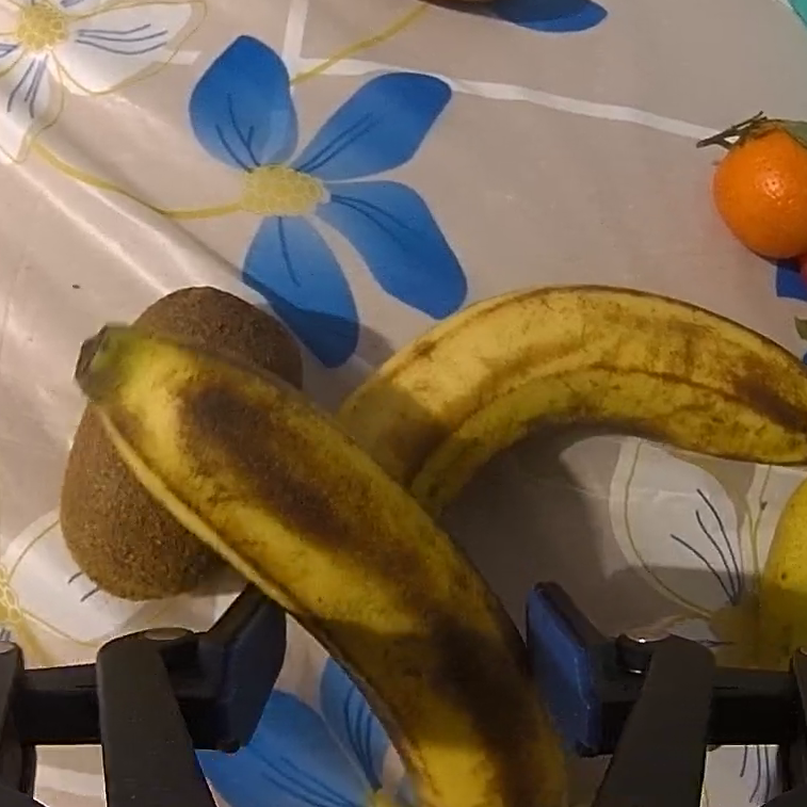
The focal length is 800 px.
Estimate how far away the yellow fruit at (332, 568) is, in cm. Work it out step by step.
Real size ≈ 2.7 cm
Opposite edges: (285, 609), (412, 499)
Apparent size = √((412 − 285)² + (609 − 499)²) = 168 px
Distance from the camera = focal length × real size ÷ apparent size = 800 × 2.7 ÷ 168 = 12.9 cm
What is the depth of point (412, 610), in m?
0.125
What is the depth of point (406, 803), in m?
0.176
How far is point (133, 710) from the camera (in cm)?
8.2
